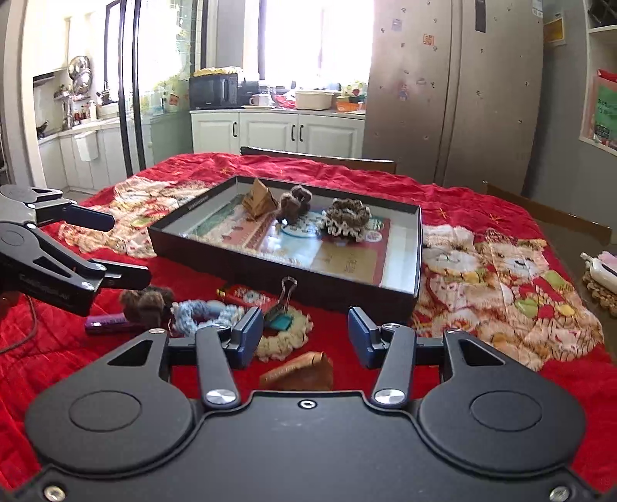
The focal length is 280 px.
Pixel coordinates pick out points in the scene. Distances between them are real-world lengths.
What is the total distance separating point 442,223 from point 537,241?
0.190 meters

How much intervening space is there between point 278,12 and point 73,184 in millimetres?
3076

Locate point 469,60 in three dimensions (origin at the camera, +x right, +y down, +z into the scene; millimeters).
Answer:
(786, -877, 1013)

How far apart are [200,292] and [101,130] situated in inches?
112.77

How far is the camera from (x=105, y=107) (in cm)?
263.0

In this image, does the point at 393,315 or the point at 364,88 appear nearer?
the point at 393,315

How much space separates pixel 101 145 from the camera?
7.227 ft

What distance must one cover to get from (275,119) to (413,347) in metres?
1.980

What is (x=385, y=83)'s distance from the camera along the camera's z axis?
1.217 meters

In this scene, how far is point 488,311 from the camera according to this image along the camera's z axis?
27.0 centimetres

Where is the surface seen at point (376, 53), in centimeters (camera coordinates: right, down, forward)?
(33.8, -92.0, 114.7)

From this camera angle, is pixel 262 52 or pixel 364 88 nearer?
pixel 364 88

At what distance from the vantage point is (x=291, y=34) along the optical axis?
1.912 metres

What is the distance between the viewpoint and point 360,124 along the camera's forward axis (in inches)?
66.66

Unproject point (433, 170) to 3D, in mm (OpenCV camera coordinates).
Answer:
(651, -370, 1340)

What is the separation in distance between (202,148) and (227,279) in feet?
6.937

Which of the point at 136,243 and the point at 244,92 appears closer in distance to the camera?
the point at 136,243

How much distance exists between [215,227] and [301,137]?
1607mm

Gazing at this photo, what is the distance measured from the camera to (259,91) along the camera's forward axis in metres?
2.056

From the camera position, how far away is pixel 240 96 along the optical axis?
6.202 feet

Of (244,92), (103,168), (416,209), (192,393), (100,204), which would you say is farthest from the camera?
(103,168)

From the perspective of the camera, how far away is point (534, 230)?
0.435 meters

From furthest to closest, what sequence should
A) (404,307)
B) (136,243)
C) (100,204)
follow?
(100,204)
(136,243)
(404,307)
